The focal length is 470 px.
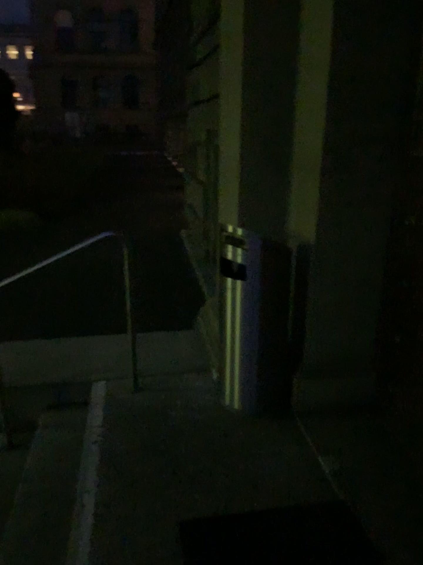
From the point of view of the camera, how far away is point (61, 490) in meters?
2.26

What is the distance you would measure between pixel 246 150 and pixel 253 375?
123 cm

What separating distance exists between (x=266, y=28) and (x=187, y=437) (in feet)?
7.06

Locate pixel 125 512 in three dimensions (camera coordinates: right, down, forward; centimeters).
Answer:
(-35, 96, 194)

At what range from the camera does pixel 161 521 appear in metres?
1.89

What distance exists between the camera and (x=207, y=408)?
2635 millimetres

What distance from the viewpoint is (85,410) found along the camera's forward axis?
2.82 meters

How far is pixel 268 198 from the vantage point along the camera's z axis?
2.75 m

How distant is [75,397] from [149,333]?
0.81m

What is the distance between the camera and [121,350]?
10.8 ft

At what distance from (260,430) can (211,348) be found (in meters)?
0.81

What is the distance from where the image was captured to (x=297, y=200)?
2.56 m

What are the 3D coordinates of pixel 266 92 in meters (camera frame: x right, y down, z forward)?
(0.30, -1.00, 2.57)

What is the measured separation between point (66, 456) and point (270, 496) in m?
1.12

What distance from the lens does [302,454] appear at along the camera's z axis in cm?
226

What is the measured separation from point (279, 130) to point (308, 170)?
16.6 inches

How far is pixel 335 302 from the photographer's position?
8.21 ft

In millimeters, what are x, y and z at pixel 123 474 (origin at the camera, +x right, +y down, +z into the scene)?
(-394, 895, 2139)
